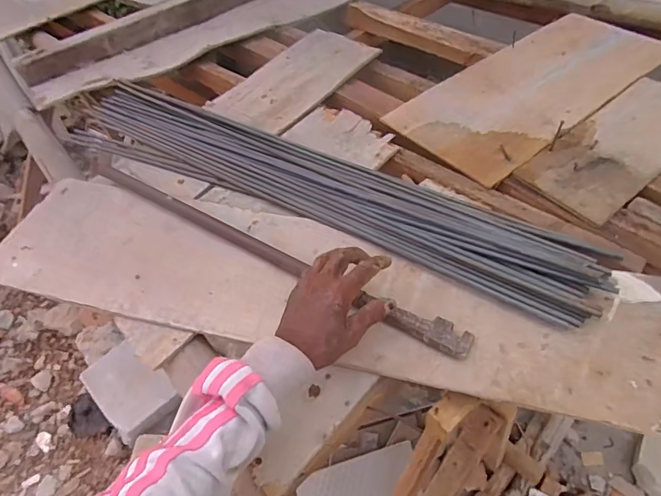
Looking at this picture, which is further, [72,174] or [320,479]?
[320,479]

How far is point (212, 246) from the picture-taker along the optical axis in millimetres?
675

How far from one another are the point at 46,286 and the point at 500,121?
29.15 inches

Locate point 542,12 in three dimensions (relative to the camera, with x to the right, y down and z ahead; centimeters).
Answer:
(60.7, -67.3, 125.8)

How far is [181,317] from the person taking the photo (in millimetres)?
599

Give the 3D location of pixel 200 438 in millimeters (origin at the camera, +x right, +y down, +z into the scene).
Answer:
(-106, 157, 383)

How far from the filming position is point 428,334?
0.513 metres

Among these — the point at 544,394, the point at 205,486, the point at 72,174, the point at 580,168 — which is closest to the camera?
the point at 205,486

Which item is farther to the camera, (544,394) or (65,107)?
(65,107)

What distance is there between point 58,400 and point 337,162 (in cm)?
144.8

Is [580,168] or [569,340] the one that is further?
[580,168]

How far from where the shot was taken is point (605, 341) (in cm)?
49.3

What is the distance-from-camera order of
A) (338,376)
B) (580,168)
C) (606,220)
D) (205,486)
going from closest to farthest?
(205,486)
(338,376)
(606,220)
(580,168)

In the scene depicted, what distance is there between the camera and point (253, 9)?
3.972 feet

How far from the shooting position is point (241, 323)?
1.888ft

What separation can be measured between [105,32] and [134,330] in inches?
33.87

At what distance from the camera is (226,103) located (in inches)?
36.47

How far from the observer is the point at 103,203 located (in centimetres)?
77.8

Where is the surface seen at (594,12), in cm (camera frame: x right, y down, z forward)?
(67.1, -60.0, 111.1)

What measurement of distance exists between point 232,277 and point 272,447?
0.228 metres

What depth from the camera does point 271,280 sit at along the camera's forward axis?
60.8cm

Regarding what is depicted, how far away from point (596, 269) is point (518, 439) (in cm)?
98.4
